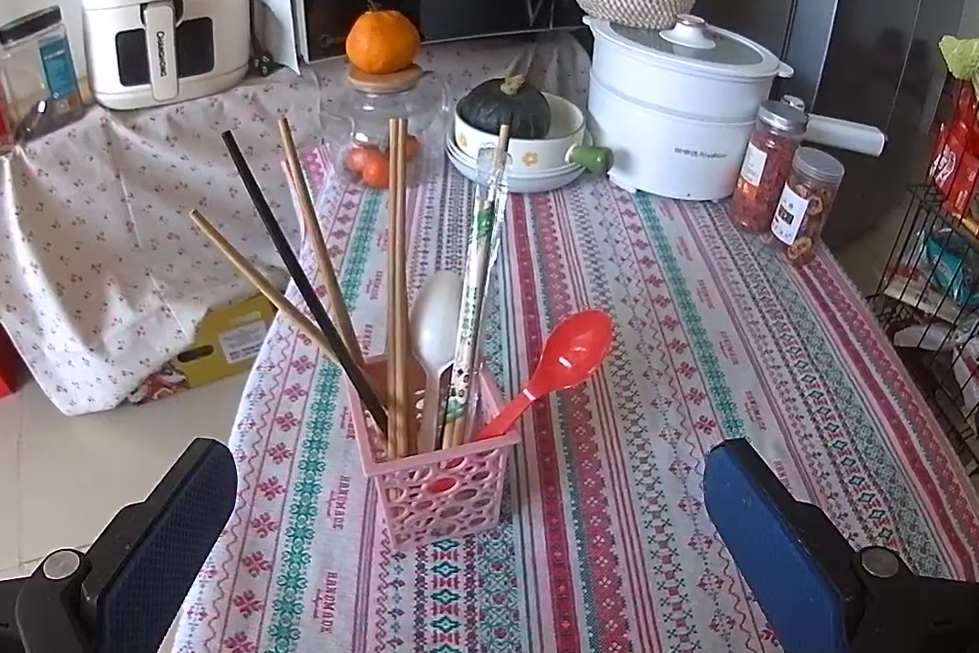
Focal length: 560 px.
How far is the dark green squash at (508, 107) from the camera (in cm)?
63.9
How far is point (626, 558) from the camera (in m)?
0.310
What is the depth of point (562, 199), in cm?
63.4
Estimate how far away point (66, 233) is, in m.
0.602
